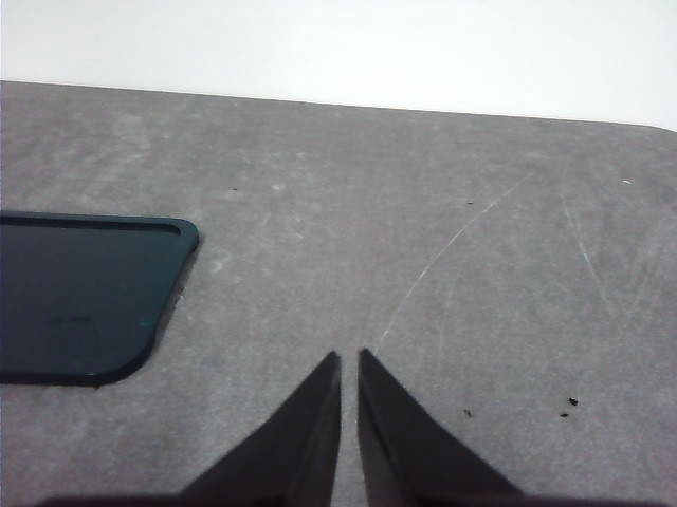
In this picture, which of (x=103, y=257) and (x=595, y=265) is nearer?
(x=103, y=257)

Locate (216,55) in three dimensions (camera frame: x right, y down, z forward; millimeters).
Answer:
(-177, -267, 649)

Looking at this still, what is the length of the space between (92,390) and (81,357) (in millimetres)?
22

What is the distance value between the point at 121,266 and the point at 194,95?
0.416 m

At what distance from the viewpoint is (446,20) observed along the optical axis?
0.630 m

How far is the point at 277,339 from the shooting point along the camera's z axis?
290 mm

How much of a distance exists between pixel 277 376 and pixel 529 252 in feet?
0.790

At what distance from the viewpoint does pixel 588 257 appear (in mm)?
398

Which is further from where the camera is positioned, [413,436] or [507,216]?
[507,216]

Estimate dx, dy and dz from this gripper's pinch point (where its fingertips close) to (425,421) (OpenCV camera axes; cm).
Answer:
(1.3, 0.1, -3.7)

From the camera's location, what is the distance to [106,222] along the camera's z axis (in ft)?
1.220

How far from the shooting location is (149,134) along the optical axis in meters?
0.543

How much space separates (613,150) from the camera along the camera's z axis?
624mm

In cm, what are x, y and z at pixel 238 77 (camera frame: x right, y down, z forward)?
(-15.1, -24.3, 66.6)

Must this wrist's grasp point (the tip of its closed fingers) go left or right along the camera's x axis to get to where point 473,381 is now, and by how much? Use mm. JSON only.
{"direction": "right", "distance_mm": 71}

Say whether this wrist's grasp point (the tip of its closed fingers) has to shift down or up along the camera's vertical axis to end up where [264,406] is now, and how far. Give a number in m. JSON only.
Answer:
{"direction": "down", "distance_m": 0.051}

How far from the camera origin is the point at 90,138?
0.518m

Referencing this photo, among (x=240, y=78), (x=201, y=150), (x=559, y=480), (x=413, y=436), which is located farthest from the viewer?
(x=240, y=78)

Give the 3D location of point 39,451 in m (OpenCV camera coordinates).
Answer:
(-0.140, 0.091, 0.217)

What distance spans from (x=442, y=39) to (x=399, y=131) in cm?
14.4

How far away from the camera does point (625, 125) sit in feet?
2.357

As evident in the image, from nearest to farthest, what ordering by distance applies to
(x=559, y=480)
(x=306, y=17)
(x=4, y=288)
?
(x=559, y=480)
(x=4, y=288)
(x=306, y=17)

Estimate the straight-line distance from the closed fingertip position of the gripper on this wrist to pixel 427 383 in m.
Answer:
0.161

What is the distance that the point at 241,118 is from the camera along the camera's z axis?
611 mm

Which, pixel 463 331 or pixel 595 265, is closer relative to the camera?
pixel 463 331

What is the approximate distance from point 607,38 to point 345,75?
35.7 cm

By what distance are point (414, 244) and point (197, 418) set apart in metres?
0.221
